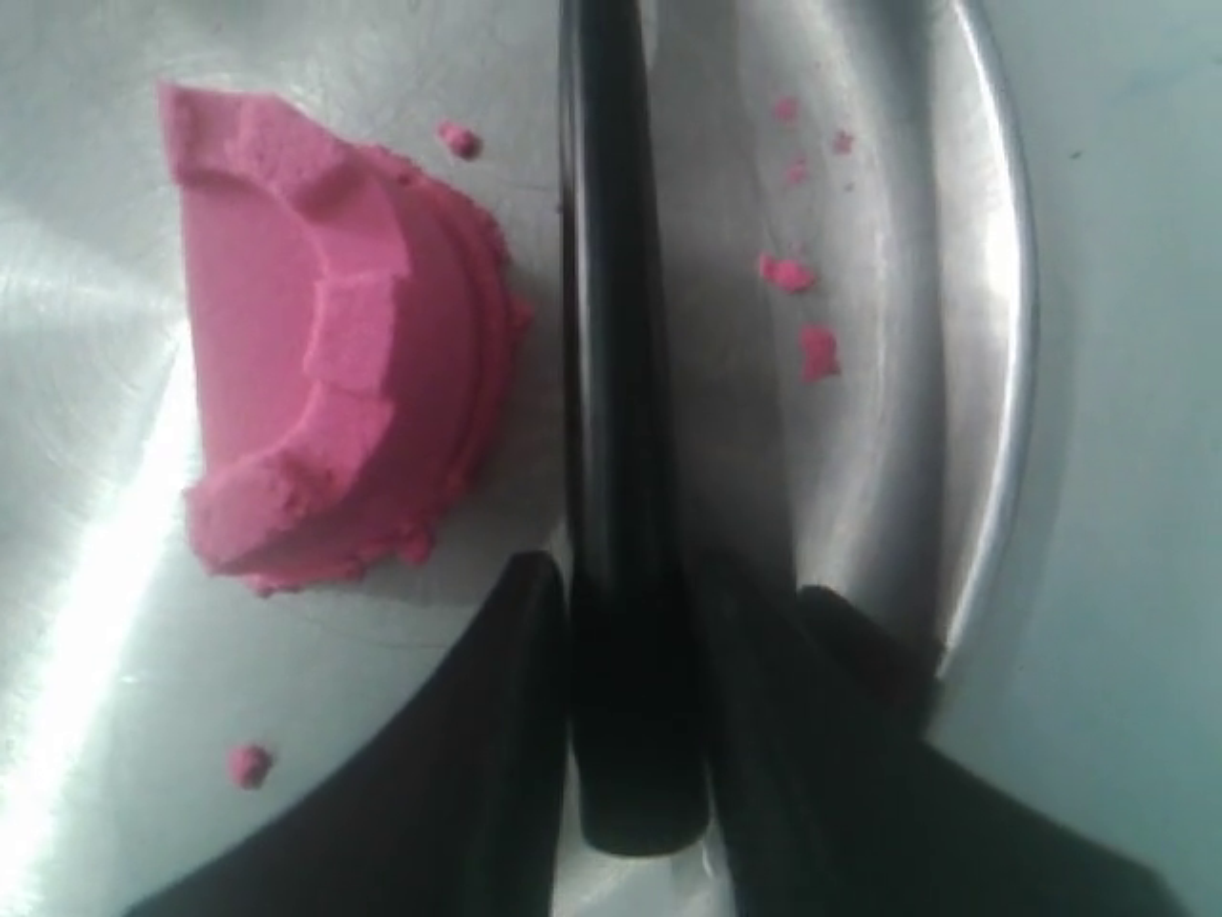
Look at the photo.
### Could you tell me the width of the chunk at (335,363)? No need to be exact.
My estimate is 2 inches.

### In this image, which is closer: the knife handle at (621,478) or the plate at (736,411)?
The knife handle is in front.

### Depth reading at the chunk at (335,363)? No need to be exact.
Roughly 5 inches.

